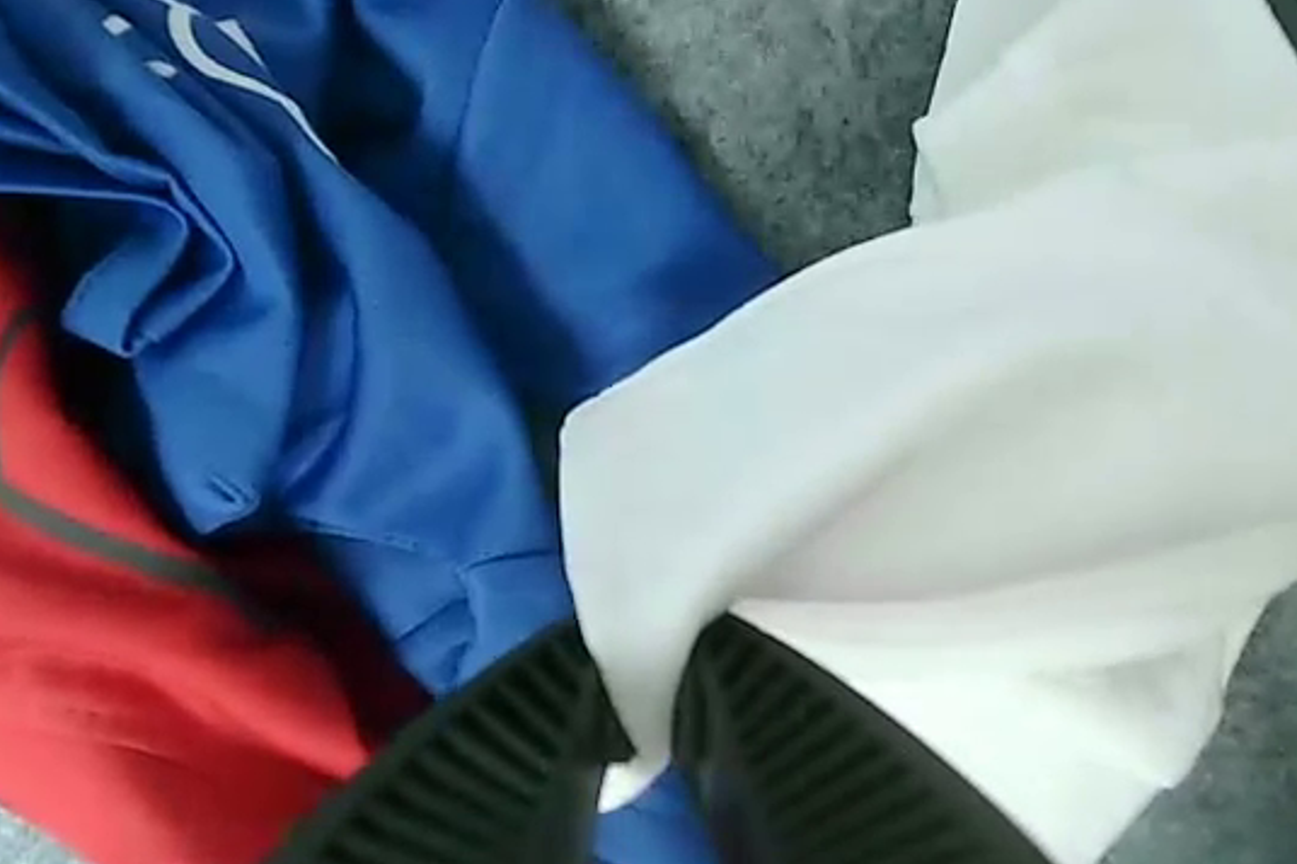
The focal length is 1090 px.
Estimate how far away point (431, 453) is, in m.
0.184
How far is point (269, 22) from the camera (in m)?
0.194
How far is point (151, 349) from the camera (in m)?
0.172
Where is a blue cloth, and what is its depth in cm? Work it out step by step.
Position in the image: (376, 221)
Endpoints: (116, 368), (561, 17)
Size in pixels = √((561 - 116)² + (368 - 17)²) = 567 px
True size ≈ 9.7 cm
Depth = focal length · true size / size in pixels = 1090 · 9.7 / 567 = 18.6 cm
